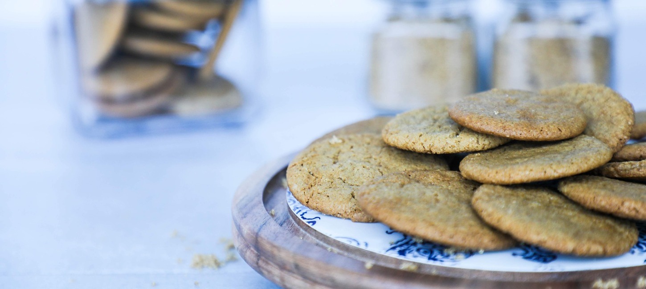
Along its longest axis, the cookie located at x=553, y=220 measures 3 in.
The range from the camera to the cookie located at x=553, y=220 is 15 in.
